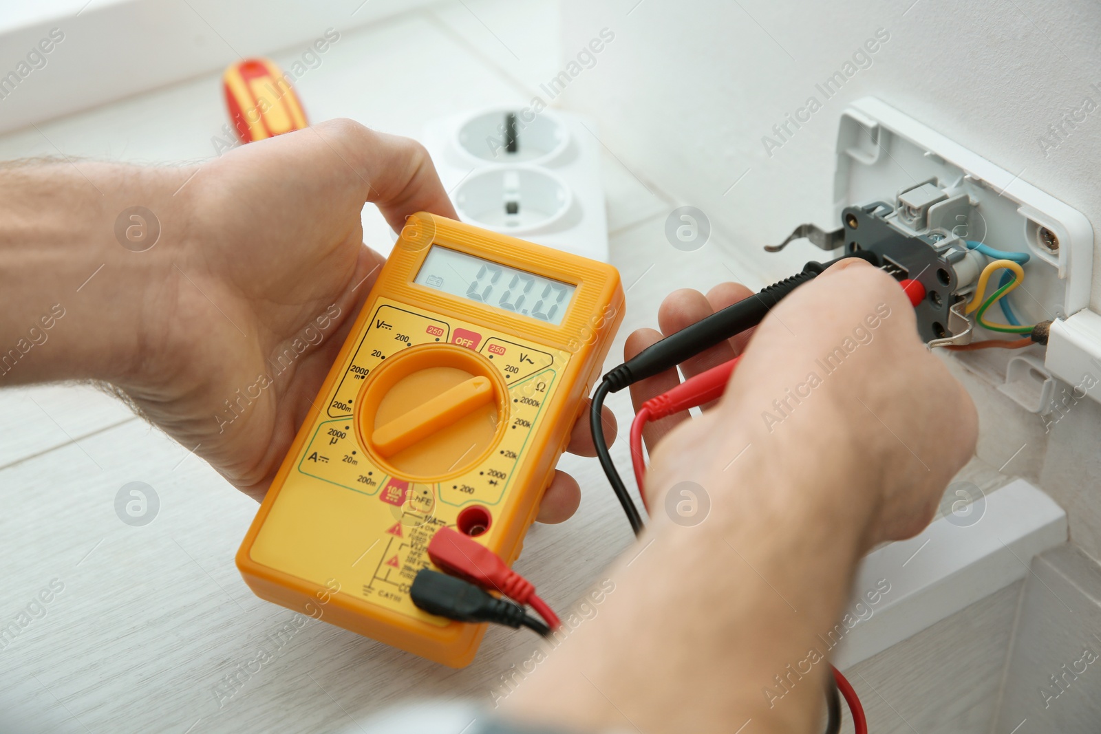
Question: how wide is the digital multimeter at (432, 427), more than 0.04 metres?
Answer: yes

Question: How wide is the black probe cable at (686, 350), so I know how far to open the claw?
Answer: Around 0.008 metres, I'd say.

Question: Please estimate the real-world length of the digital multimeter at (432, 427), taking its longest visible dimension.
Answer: Roughly 0.125 metres at its longest.

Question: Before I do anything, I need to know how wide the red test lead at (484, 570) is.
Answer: My estimate is 0.009 metres.

